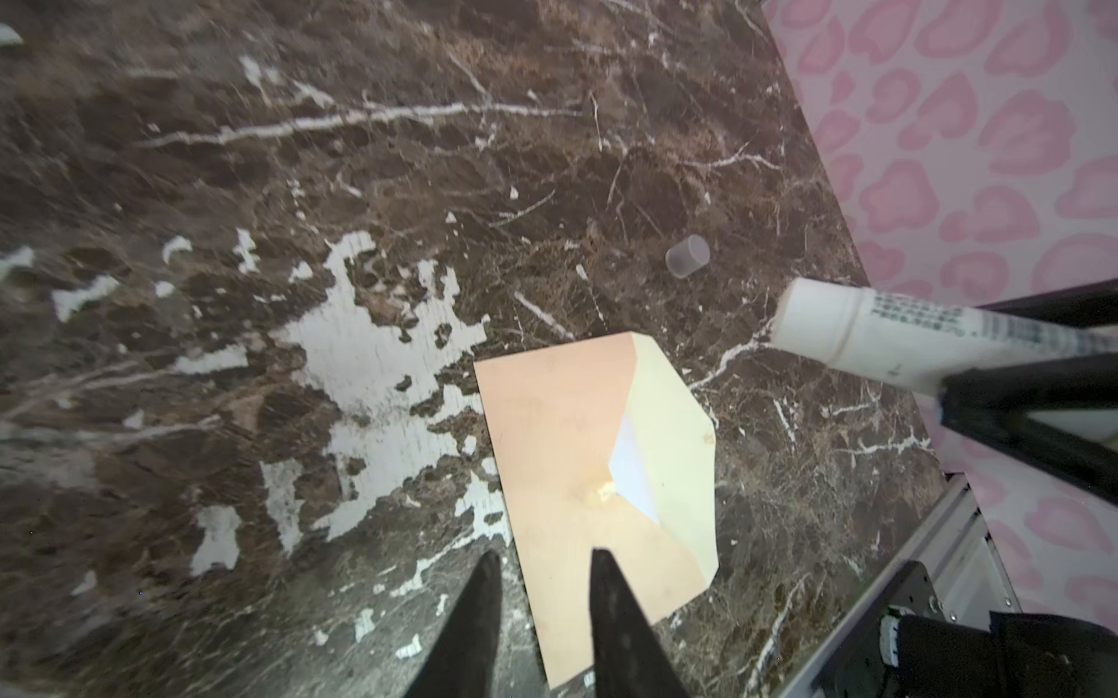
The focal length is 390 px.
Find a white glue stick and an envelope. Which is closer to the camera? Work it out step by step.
White glue stick: pixel (898, 340), depth ~ 10.8 cm
Envelope: pixel (600, 425), depth ~ 25.1 cm
Depths: 10.8 < 25.1
Closer: white glue stick
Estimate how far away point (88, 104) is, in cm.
16.7
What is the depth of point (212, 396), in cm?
16.3
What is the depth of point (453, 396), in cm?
21.2
